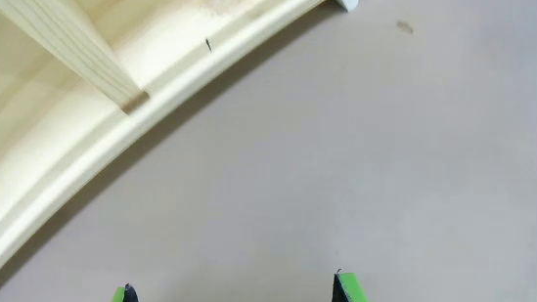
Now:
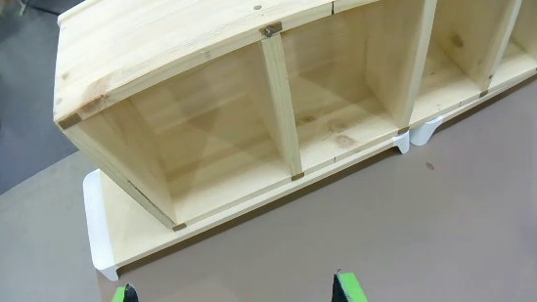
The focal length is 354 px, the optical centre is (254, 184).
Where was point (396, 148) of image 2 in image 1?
[336, 0]
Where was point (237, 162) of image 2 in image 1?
[23, 108]
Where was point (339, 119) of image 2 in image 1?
out of view
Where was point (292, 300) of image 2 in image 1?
out of view
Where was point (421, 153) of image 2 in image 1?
[382, 5]
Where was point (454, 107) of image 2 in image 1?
out of view
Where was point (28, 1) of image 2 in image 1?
out of view
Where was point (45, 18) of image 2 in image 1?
out of view
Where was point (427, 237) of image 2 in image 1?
[432, 166]
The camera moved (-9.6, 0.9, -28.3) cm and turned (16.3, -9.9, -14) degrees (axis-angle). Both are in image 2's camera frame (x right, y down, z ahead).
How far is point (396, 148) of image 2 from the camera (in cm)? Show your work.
Match in image 1: (336, 0)
Lens distortion: too large to triangulate
Depth by eye ≈ 57.8 cm
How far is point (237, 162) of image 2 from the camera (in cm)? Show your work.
Match in image 1: (23, 108)
Lens distortion: too large to triangulate
Depth by eye ≈ 54.7 cm
